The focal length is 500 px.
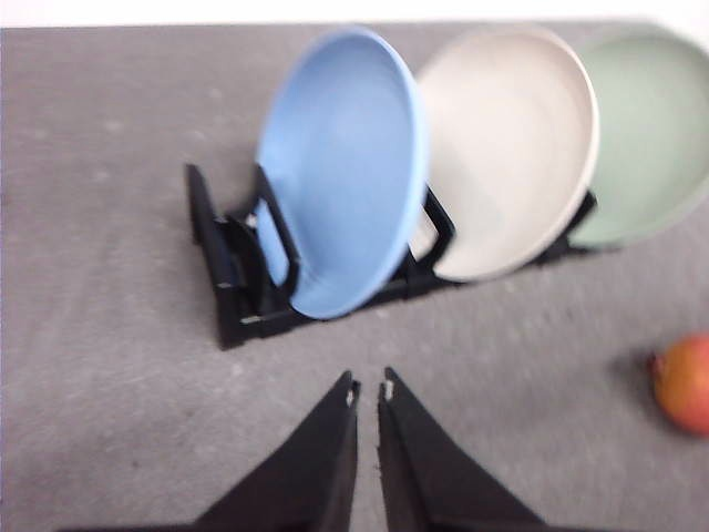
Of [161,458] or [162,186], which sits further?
[162,186]

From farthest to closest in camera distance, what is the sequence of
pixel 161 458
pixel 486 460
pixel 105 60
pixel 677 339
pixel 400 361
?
pixel 105 60, pixel 677 339, pixel 400 361, pixel 486 460, pixel 161 458

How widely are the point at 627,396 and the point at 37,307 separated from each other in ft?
1.509

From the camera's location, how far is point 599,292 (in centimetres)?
48.1

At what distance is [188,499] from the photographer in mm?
311

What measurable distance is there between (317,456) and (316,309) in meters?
0.280

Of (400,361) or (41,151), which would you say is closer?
(400,361)

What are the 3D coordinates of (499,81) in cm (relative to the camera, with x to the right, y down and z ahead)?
(10.8, -15.3, 41.9)

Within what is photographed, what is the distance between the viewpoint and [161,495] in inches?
12.17

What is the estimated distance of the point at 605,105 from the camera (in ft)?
1.605

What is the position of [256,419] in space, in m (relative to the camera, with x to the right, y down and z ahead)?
(-0.078, 0.106, 0.348)

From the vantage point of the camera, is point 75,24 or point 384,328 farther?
point 75,24

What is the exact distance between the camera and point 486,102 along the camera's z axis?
16.85 inches

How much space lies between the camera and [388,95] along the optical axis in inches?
13.05

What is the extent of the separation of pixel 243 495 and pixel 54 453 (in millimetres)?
307

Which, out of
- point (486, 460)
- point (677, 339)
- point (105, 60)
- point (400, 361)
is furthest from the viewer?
point (105, 60)

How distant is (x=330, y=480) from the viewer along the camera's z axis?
0.079 meters

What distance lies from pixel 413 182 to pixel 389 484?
0.212 meters

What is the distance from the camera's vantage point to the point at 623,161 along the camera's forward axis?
47.4 centimetres

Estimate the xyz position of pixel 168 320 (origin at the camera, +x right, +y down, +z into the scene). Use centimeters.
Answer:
(-15.2, 4.2, 38.3)

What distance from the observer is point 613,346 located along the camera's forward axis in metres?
0.441

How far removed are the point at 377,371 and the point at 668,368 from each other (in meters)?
0.222

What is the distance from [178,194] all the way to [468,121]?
26.9 cm
